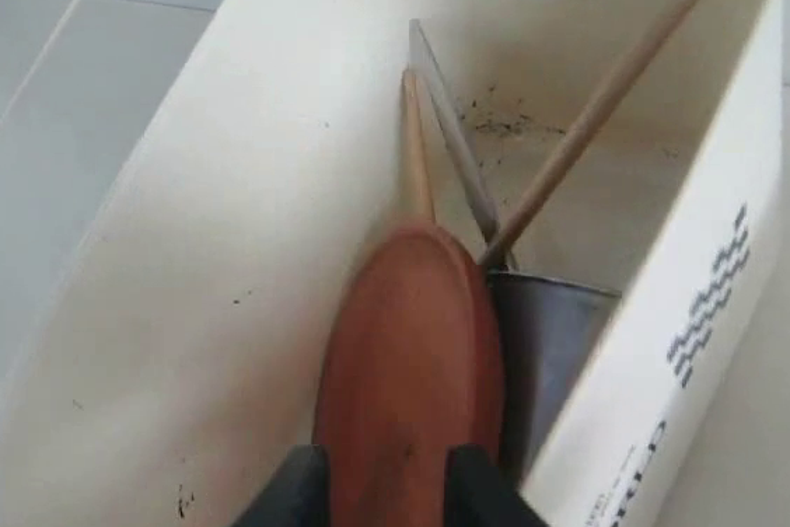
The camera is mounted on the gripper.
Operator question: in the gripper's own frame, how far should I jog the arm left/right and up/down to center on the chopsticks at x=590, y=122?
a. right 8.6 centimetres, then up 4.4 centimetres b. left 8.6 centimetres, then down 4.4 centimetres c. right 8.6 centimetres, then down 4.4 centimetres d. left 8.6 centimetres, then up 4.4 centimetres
a
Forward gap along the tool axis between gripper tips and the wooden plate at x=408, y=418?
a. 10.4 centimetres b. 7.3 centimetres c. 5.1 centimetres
a
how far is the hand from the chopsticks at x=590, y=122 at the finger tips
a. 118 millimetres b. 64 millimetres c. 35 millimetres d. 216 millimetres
d
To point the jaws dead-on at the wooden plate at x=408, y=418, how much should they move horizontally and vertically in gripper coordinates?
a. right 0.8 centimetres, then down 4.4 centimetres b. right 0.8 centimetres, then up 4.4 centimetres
a
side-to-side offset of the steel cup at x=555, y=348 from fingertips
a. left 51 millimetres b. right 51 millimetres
b
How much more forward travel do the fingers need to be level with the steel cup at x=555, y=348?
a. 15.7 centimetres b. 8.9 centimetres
b
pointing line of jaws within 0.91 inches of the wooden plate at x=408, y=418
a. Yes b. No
b
